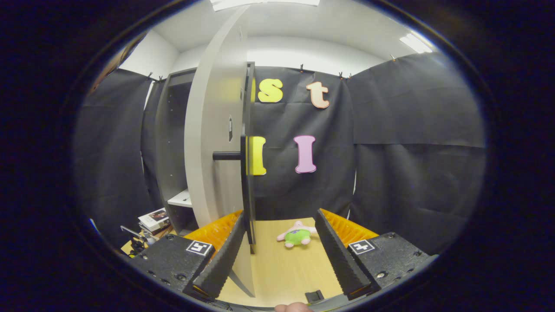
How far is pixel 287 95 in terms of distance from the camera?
31.59 inches

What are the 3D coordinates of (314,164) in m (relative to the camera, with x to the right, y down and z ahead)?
(0.216, 0.037, 0.813)

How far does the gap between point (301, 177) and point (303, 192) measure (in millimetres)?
103

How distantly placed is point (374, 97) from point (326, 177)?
2.193 feet

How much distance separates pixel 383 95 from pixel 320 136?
52.3cm

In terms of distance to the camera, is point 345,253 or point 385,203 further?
point 385,203

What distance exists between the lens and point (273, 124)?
802mm

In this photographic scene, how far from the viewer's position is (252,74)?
392 mm

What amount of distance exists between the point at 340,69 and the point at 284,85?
1.761ft

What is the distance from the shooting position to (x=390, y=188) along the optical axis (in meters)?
0.57

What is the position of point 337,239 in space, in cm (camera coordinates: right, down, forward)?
(4.5, 6.9, 8.3)

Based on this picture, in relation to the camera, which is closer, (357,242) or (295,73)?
(357,242)

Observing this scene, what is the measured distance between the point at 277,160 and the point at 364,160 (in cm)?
54.9

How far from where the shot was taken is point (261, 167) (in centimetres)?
79.4

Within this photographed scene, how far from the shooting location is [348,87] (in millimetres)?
803

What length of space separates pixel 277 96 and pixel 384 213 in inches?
41.75

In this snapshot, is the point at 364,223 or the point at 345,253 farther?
the point at 364,223

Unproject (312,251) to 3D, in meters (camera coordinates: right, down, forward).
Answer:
(0.130, 0.404, 0.410)

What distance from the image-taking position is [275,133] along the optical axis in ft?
2.63

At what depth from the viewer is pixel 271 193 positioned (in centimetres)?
80.6

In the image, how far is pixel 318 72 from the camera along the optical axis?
0.80 m
